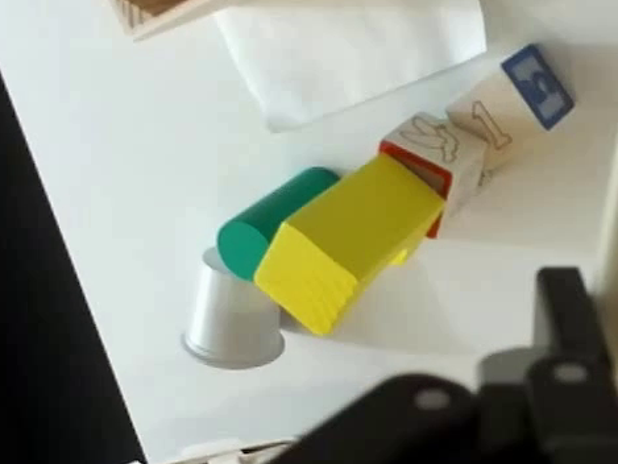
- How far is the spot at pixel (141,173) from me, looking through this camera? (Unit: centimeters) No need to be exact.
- about 51cm
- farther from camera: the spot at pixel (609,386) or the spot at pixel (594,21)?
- the spot at pixel (594,21)
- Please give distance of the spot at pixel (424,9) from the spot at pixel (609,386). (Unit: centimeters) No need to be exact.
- about 28cm
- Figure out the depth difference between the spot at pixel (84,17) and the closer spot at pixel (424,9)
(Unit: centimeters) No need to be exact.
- about 11cm
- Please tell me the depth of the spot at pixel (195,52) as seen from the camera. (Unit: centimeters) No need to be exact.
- about 46cm
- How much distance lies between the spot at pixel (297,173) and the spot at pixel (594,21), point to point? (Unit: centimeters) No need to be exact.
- about 16cm
